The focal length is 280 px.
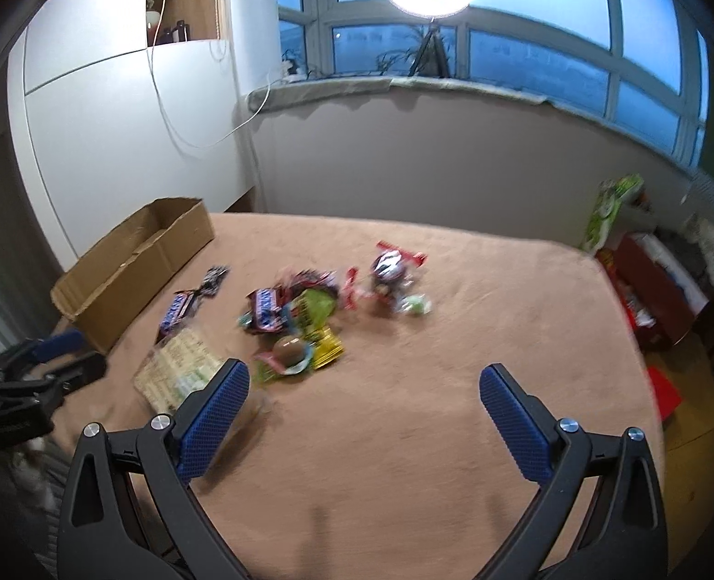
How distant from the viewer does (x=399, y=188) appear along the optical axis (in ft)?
2.510

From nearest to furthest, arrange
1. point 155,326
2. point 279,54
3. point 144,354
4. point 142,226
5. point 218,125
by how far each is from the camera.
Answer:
point 144,354 → point 155,326 → point 142,226 → point 218,125 → point 279,54

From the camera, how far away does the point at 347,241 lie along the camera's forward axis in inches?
14.07

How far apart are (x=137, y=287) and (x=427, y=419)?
0.341 meters

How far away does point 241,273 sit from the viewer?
1.064 feet

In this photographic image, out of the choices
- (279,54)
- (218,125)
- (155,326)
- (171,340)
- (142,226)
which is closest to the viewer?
(171,340)

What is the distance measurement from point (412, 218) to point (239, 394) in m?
0.793

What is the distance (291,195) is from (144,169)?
49.9 cm

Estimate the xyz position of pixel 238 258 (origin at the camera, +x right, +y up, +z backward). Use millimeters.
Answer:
(-156, 40, -346)

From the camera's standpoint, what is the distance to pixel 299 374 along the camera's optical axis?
0.731 ft

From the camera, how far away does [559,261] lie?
30.8cm

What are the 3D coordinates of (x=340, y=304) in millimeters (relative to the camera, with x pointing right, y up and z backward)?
(-16, -14, -274)

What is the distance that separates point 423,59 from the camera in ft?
1.888

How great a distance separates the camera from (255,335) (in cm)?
25.5

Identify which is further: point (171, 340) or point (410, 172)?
point (410, 172)

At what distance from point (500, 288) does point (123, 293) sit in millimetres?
432

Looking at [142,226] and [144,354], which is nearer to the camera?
[144,354]

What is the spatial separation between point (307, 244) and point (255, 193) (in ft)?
2.163

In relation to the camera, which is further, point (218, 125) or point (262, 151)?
point (262, 151)

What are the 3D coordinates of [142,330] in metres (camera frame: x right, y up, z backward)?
(-0.251, -0.049, -0.258)

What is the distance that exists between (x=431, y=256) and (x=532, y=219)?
23.82 inches

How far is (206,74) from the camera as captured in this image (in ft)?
1.644

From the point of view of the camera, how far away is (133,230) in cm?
37.5
